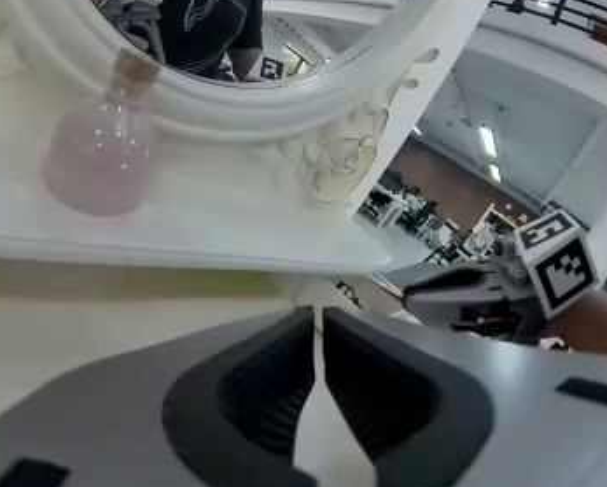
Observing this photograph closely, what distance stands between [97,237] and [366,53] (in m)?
0.353

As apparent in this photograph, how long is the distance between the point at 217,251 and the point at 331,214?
27.1 cm

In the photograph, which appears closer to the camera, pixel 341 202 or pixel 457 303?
pixel 457 303

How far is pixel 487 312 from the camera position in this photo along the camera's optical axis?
0.769 feet

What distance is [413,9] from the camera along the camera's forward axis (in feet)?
0.851

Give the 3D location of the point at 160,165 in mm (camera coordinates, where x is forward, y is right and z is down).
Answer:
(231, -140, -70)

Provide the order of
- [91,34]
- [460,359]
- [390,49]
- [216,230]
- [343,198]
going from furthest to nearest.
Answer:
[343,198] → [390,49] → [216,230] → [91,34] → [460,359]

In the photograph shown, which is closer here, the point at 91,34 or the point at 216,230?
the point at 91,34

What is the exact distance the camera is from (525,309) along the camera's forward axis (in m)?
0.210

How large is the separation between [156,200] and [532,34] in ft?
9.472

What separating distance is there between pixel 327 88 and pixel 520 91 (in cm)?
300.9

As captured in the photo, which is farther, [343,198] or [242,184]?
[343,198]

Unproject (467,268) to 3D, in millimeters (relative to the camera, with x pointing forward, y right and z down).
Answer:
(283, 190, 37)

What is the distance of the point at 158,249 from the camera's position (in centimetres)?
17.4

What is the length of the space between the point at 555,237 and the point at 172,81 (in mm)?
365

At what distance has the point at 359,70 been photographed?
27.9 cm

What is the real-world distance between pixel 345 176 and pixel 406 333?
0.346 m

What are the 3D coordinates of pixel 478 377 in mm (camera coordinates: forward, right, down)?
(55, 40, 34)

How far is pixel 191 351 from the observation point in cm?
7.4

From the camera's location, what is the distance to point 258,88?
0.243m

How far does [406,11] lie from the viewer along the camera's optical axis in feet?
0.866

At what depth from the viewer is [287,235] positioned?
302 millimetres

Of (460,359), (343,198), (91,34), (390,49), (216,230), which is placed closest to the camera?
(460,359)
